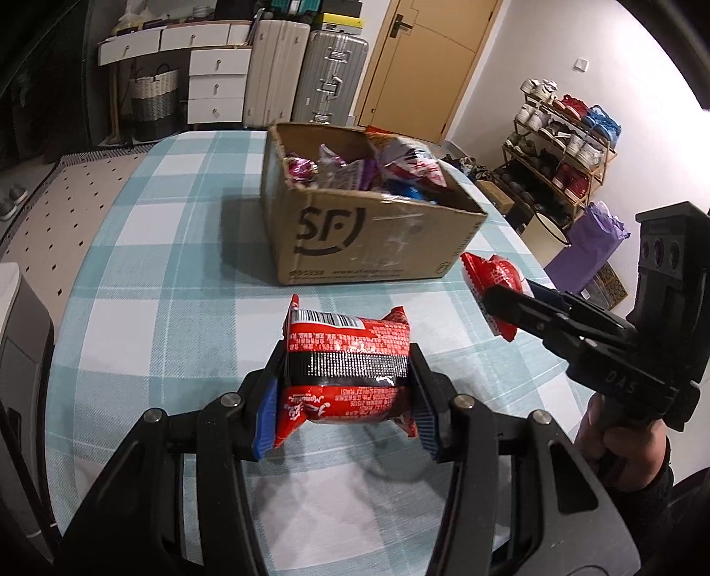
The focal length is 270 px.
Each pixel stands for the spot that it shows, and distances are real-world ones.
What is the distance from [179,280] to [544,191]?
227.6 cm

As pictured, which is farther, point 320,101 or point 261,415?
point 320,101

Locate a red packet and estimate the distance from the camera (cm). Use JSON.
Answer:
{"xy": [349, 355], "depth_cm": 9.6}

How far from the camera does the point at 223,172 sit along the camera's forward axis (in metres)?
0.415

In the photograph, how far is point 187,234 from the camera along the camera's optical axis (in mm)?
305

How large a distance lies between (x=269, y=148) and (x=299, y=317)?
0.273 metres

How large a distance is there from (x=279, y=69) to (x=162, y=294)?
191.0 cm

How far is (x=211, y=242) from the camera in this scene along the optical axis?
308 millimetres

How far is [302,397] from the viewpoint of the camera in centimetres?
8.7

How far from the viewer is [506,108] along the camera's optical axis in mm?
1905

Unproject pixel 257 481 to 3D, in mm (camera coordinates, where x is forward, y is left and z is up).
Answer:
(161, 70, -158)

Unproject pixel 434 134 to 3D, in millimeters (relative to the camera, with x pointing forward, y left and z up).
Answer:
(2689, -994, 1649)

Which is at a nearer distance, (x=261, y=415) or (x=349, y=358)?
(x=261, y=415)

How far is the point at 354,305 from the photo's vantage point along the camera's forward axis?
0.307m

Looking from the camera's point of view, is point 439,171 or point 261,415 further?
point 439,171

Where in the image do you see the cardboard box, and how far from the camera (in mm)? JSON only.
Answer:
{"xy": [364, 239], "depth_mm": 262}

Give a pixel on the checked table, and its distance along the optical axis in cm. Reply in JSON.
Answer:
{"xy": [147, 248], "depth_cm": 27.2}

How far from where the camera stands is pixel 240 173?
0.425m

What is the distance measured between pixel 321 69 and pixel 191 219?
1.849 metres

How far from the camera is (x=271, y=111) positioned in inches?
66.38
